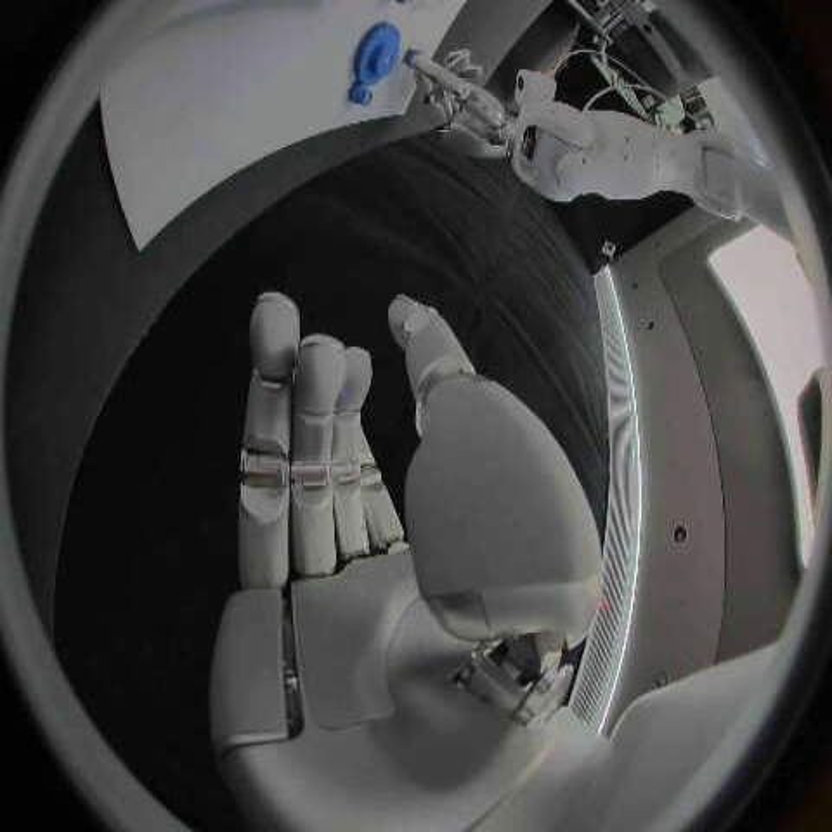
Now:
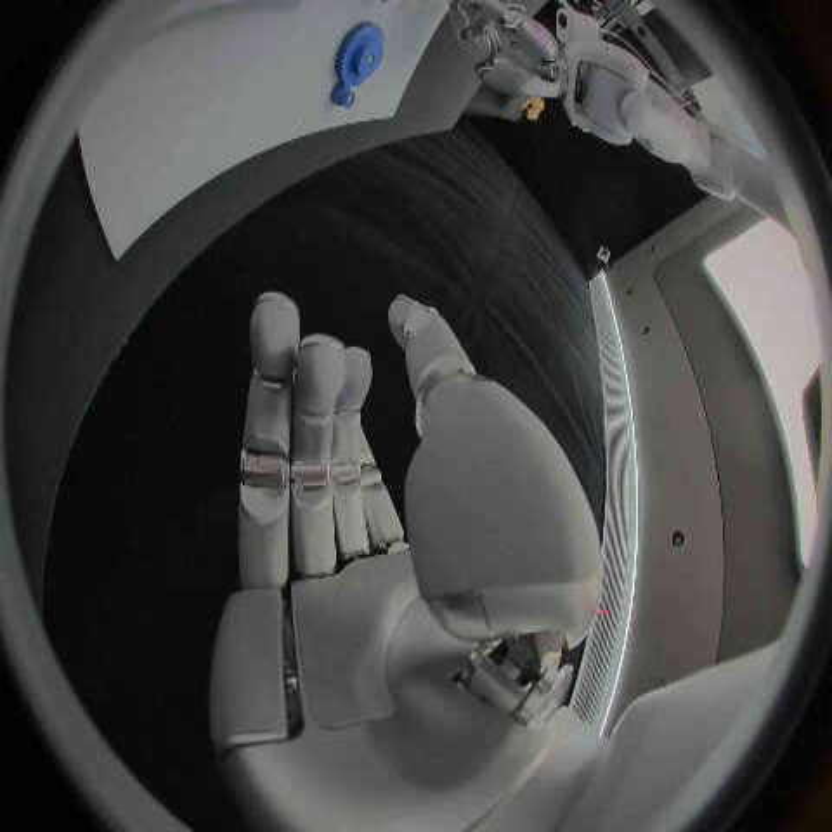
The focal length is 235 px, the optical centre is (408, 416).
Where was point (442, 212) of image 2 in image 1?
[449, 207]
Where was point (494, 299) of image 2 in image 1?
[500, 293]
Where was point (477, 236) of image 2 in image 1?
[483, 231]
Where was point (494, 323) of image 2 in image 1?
[500, 317]
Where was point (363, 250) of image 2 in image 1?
[371, 245]
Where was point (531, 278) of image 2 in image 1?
[536, 273]
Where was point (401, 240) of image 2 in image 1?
[408, 235]
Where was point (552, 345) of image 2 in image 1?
[557, 340]
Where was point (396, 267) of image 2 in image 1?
[403, 262]
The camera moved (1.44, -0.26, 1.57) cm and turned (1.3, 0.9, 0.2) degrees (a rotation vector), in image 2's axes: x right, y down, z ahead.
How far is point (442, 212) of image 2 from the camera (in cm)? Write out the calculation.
In image 1: (449, 207)
Lens distortion: too large to triangulate
Depth by eye ≈ 103.9 cm
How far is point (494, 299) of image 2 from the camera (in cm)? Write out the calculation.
In image 1: (500, 293)
Lens distortion: too large to triangulate
Depth by eye ≈ 111.2 cm
